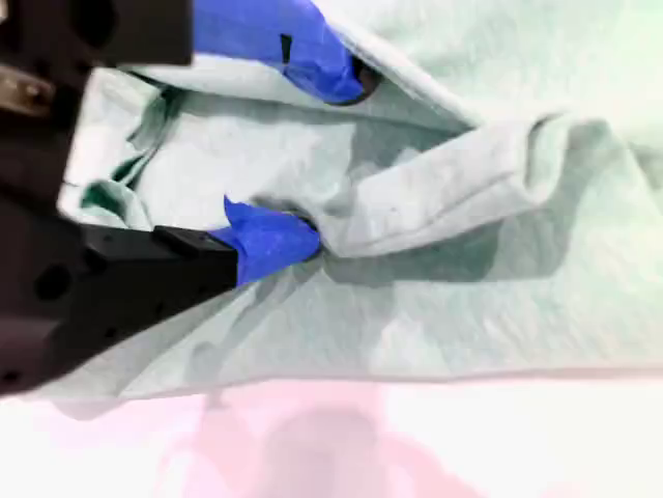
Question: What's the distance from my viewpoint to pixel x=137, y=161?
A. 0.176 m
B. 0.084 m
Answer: A. 0.176 m

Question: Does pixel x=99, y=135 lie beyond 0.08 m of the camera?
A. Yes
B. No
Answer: A. Yes

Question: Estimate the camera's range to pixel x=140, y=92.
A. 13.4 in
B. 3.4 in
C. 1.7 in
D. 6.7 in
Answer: D. 6.7 in

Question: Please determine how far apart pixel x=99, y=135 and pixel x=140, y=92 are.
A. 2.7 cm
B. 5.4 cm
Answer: A. 2.7 cm

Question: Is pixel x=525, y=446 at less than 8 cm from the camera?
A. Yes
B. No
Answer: B. No

